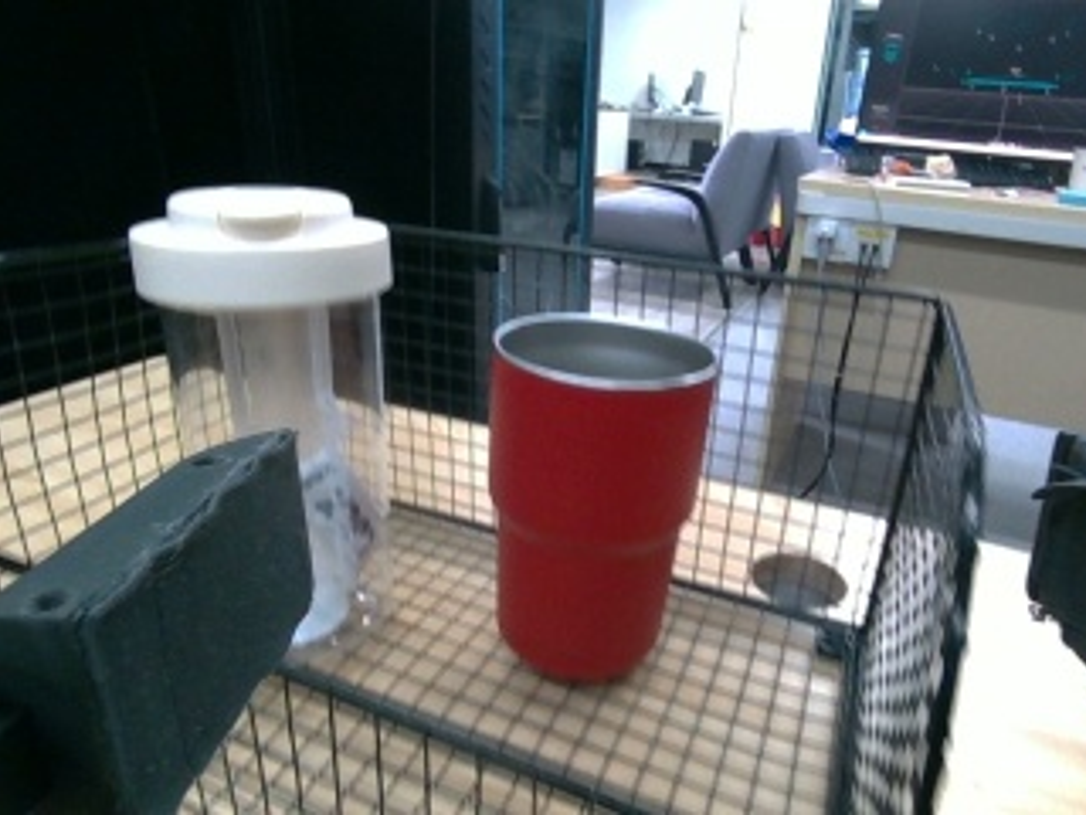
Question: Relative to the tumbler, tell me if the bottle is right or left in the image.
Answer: left

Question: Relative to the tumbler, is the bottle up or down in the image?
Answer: up

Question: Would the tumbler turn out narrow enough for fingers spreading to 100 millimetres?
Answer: yes

